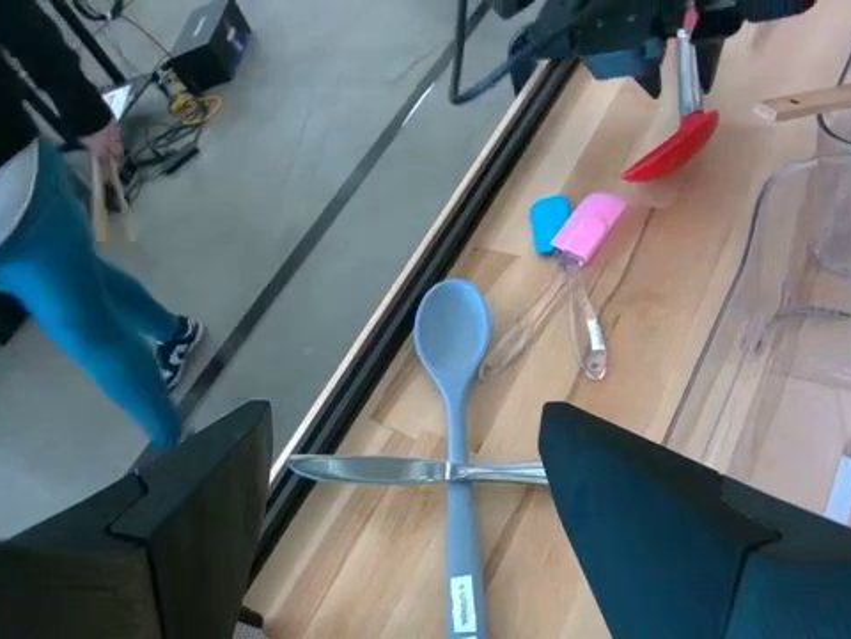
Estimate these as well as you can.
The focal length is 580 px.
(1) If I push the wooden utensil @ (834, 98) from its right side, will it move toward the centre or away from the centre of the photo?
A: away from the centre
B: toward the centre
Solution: B: toward the centre
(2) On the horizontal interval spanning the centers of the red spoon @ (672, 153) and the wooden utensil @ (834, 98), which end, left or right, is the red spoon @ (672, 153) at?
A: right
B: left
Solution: B: left
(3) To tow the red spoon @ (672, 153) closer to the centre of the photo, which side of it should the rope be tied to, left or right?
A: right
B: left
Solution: B: left
